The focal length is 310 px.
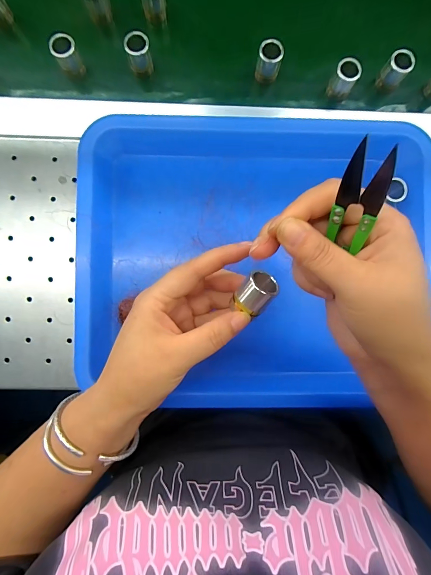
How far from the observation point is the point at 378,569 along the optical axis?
16.8 centimetres

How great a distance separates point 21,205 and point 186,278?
20.9 cm

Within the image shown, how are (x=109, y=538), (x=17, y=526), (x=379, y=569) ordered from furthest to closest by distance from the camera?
(x=17, y=526) → (x=109, y=538) → (x=379, y=569)

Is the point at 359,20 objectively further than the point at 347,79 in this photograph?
Yes

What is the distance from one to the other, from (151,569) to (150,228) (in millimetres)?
250

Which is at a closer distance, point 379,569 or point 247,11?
point 379,569

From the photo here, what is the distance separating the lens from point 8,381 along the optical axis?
291 mm

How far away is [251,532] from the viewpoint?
0.630ft

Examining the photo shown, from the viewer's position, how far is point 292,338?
302 mm

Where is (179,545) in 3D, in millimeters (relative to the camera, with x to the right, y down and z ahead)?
(-21, 156, 185)

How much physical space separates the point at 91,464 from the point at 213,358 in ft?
0.440

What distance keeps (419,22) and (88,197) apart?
15.55 inches

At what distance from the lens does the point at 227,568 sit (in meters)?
0.171

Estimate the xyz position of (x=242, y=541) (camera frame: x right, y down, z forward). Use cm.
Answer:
(1.6, 15.5, 18.7)

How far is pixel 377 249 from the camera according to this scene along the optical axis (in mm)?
161

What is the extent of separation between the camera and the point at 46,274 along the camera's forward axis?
0.297 metres

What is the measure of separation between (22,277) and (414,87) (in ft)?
1.454

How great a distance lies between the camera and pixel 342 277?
0.509 feet

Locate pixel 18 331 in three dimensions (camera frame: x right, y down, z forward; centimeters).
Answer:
(-19.0, 4.3, 29.5)

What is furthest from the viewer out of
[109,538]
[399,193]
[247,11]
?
[247,11]

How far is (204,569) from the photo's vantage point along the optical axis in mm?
172

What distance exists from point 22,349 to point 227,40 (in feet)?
1.223

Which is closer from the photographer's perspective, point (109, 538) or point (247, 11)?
point (109, 538)
